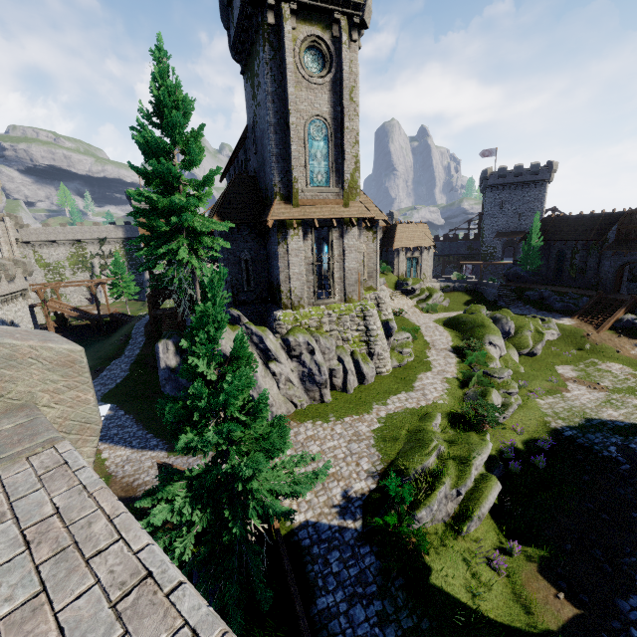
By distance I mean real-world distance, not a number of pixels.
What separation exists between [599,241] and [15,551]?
5307cm

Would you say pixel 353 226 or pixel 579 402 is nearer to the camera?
pixel 353 226

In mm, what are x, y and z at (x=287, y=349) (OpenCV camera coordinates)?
(-1896, 1896, 19266)

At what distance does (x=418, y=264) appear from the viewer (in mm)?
45344

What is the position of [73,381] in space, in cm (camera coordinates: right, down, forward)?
(-317, 82, 411)

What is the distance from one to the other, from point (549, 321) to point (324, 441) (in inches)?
1165

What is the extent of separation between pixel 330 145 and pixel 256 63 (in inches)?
245

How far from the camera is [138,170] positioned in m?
15.1

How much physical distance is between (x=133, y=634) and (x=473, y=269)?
2947 inches

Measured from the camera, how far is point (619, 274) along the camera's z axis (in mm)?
35688

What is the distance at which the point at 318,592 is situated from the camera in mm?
10531

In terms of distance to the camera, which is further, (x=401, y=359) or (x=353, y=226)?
(x=401, y=359)

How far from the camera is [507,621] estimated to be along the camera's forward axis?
10164mm

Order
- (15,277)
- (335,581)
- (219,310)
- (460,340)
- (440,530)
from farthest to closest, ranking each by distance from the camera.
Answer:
(15,277)
(460,340)
(440,530)
(335,581)
(219,310)

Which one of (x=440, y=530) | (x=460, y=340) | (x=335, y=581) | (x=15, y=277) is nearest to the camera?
(x=335, y=581)

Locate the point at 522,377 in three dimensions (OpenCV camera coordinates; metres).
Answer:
(15.85, 4.61, 24.80)

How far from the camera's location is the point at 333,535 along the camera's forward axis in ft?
39.1

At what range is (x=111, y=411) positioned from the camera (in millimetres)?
25422

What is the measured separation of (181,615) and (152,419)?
26107 mm

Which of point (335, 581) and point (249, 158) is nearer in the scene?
point (335, 581)

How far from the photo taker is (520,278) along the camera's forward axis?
45844mm

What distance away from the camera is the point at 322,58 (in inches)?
725

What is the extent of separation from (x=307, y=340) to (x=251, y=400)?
9946 millimetres
